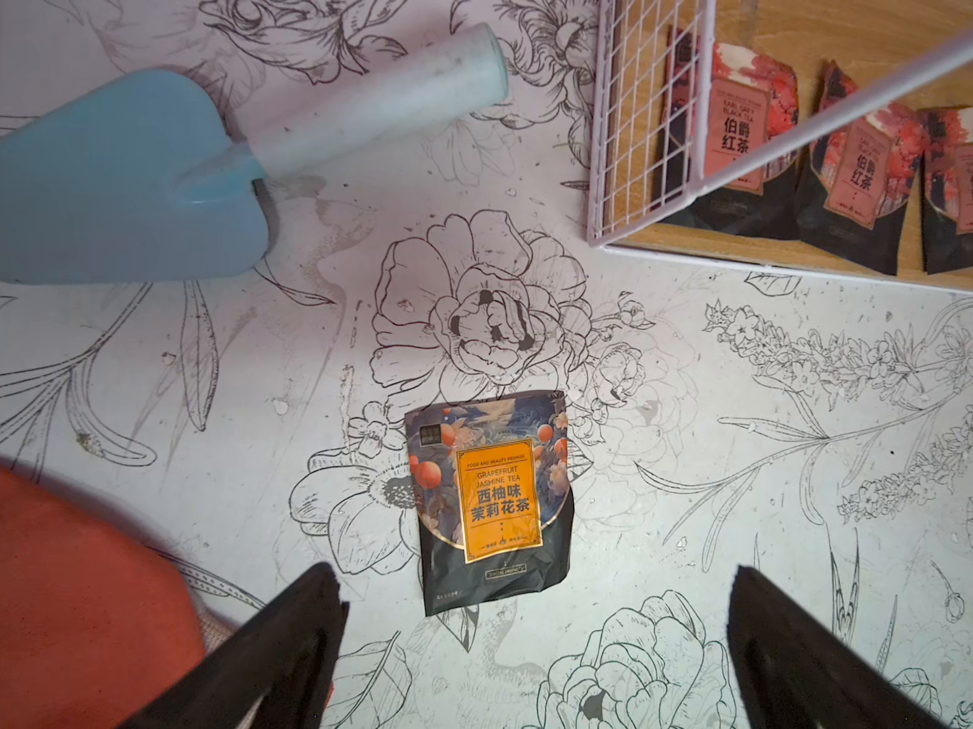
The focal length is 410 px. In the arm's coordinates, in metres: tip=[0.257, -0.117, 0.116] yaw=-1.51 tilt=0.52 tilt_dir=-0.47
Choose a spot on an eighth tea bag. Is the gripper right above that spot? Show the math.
Eighth tea bag: pixel (967, 208)
Where the gripper would land: (478, 468)
Gap right in the image ~ 0.293 m
Gap up in the image ~ 0.130 m
Image right, in the arm's axes = (cos(yaw), sin(yaw)) = (cos(-1.51), sin(-1.51)) = (0.061, -0.998)
Image up, in the arm's axes = (-sin(yaw), cos(yaw)) = (0.998, 0.061)
Move = gap right * image right + gap up * image up = 0.293 * (0.061, -0.998) + 0.130 * (0.998, 0.061) = (0.148, -0.284) m
Target = tip + move = (0.257, -0.117) + (0.148, -0.284) = (0.405, -0.401) m
Length of the move = sqrt(0.148**2 + (-0.284)**2) = 0.320 m
Lined up (within 0.02 m)? 0.320 >= 0.02, so no
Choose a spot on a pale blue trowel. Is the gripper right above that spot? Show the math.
Pale blue trowel: pixel (112, 193)
Where the gripper would land: (478, 468)
Gap right in the image ~ -0.135 m
Gap up in the image ~ 0.106 m
Image right, in the arm's axes = (cos(yaw), sin(yaw)) = (cos(-1.51), sin(-1.51)) = (0.061, -0.998)
Image up, in the arm's axes = (-sin(yaw), cos(yaw)) = (0.998, 0.061)
Move = gap right * image right + gap up * image up = -0.135 * (0.061, -0.998) + 0.106 * (0.998, 0.061) = (0.098, 0.141) m
Target = tip + move = (0.257, -0.117) + (0.098, 0.141) = (0.355, 0.024) m
Length of the move = sqrt(0.098**2 + 0.141**2) = 0.172 m
Lined up (within 0.02 m)? 0.172 >= 0.02, so no
